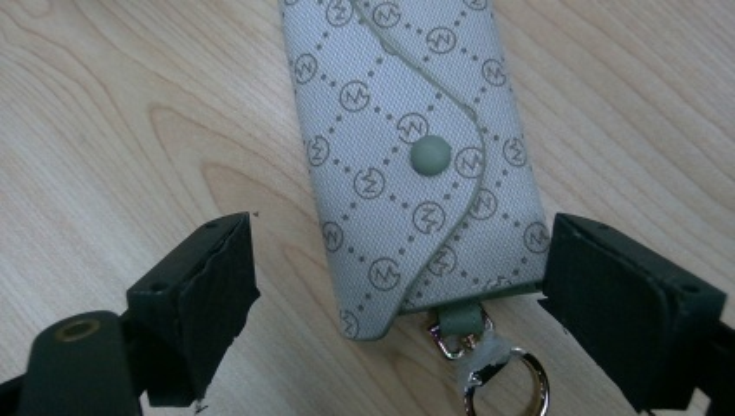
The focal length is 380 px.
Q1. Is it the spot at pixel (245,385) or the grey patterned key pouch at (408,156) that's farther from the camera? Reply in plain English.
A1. For the spot at pixel (245,385) versus the grey patterned key pouch at (408,156), the deeper object is the spot at pixel (245,385).

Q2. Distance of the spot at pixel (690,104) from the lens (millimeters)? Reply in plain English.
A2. The estimated depth of the spot at pixel (690,104) from the camera is 123 mm.

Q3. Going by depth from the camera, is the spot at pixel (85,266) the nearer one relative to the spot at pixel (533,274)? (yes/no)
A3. no

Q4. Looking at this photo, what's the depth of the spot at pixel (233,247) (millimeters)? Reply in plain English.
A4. The spot at pixel (233,247) lies at roughly 83 mm from the camera.

